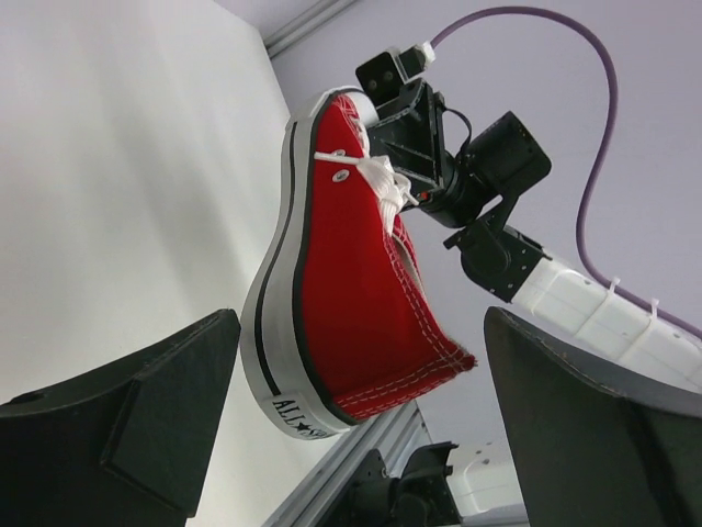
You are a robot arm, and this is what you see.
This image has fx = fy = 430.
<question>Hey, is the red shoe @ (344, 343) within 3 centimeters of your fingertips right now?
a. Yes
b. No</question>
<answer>a</answer>
